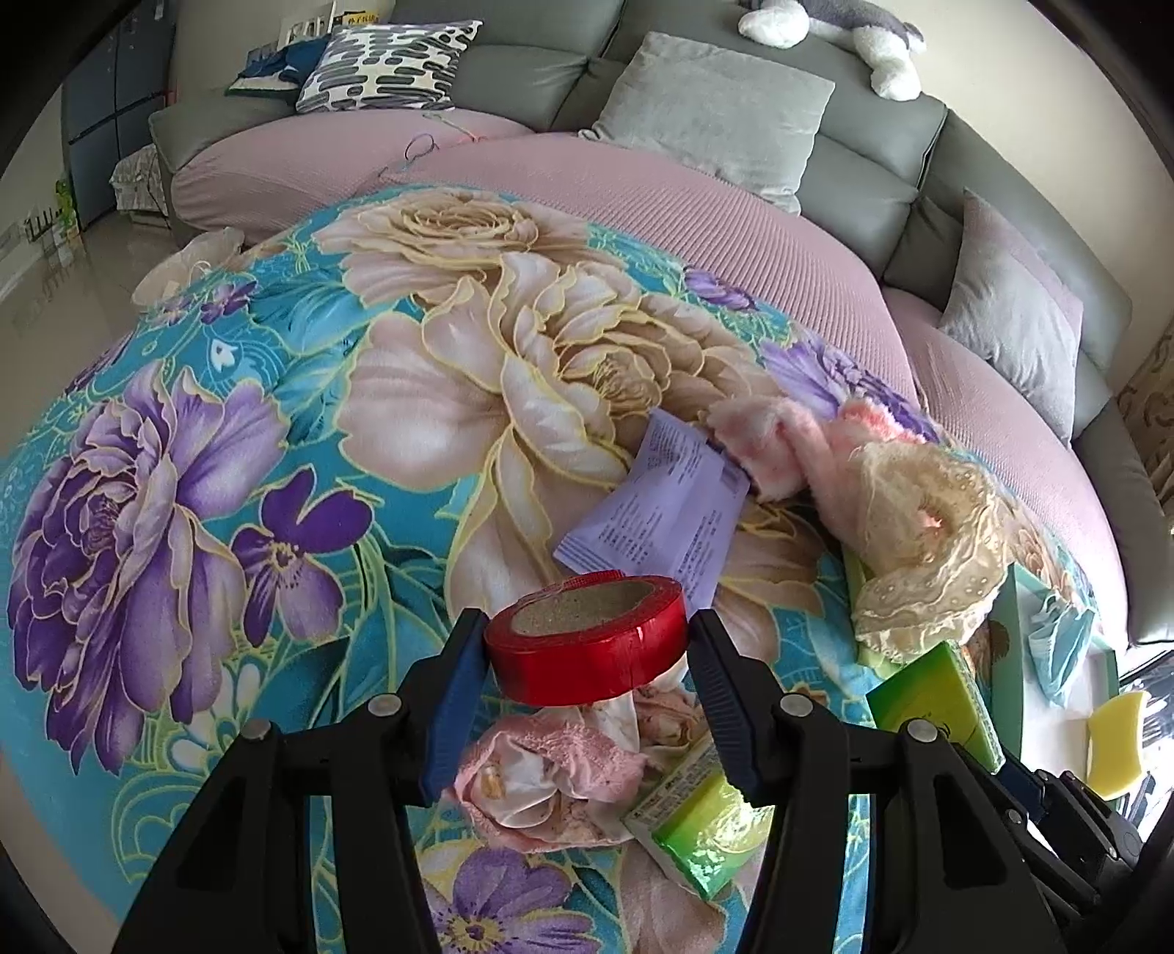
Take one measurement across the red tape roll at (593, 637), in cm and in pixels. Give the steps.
Real size ~ 4.9 cm
Edges: (491, 662), (685, 614)
Size in pixels = sqrt((685 - 491)**2 + (662 - 614)**2) = 200 px
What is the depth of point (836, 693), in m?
0.17
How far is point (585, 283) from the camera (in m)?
0.28
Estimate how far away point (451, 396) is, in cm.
20.7
